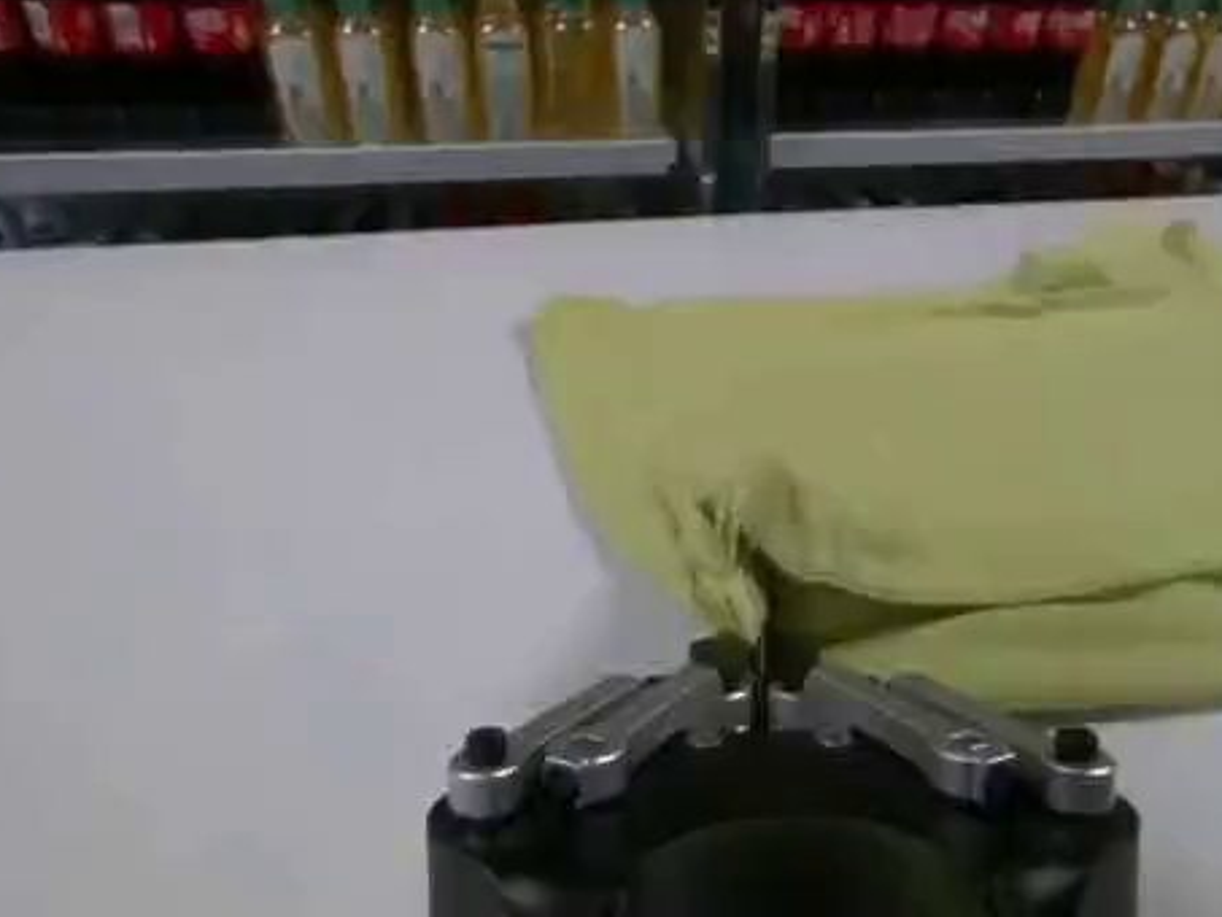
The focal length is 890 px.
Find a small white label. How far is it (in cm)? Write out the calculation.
Location: (435, 47)
Edge pixels: (434, 30), (444, 140)
Size in the image = sqrt((444 - 434)**2 + (140 - 30)**2) = 110 px
Actual size ~ 11.3 cm
Distance from the camera = focal length * actual size / size in the image = 890 * 11.3 / 110 = 91.4 cm
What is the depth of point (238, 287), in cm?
45.4
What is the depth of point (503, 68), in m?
0.977
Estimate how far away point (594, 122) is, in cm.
103.0
